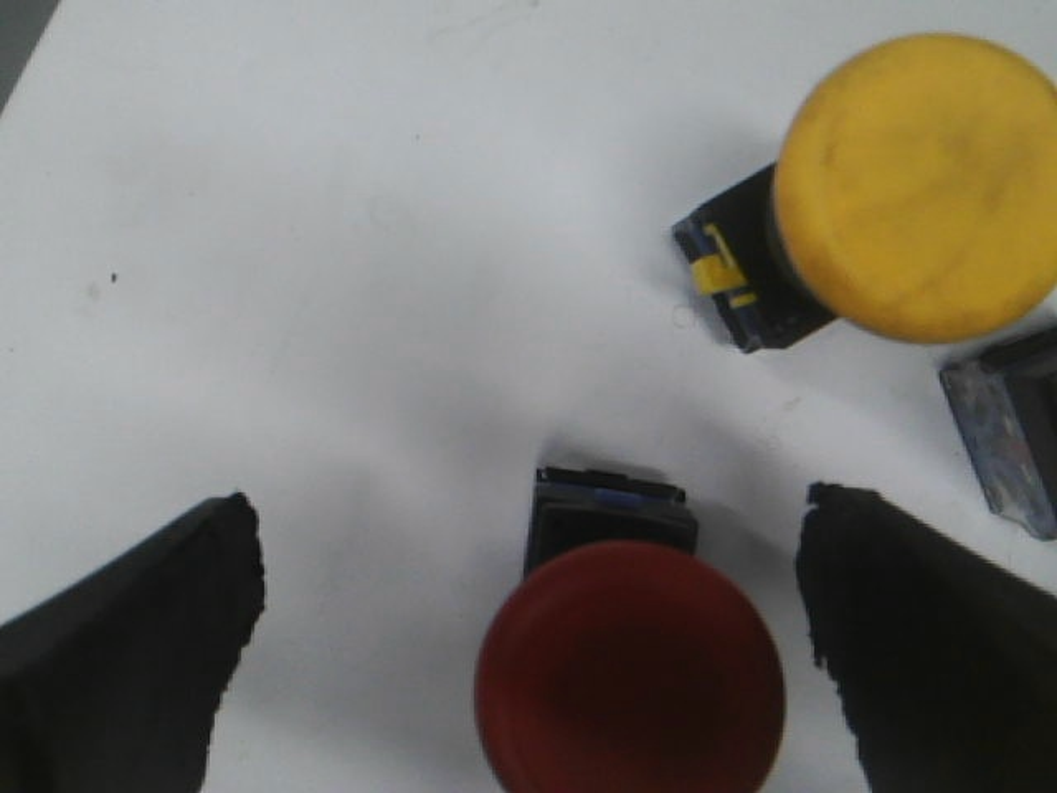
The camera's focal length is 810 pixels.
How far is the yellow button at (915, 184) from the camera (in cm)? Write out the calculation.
Physical span: about 3.8 cm
Edge pixels: (915, 37), (915, 341)
Span in the image = 341 - 37 = 304 px
Depth = focal length * physical span / span in the image = 810 * 3.8 / 304 = 10.1 cm
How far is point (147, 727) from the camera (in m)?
0.08
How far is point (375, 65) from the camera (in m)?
0.17
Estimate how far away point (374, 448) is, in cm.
17.5
